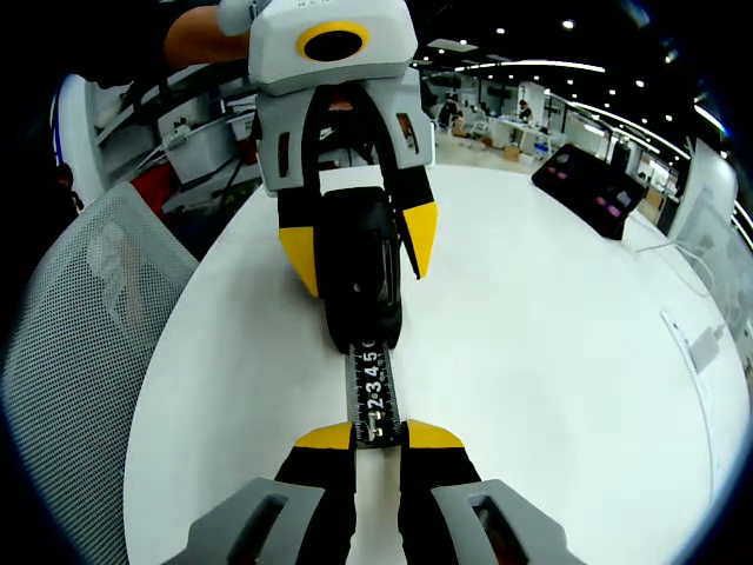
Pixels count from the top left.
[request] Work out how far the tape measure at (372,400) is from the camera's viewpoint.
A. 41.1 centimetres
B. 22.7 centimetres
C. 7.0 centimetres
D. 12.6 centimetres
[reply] D
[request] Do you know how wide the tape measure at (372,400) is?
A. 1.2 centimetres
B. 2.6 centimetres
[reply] B
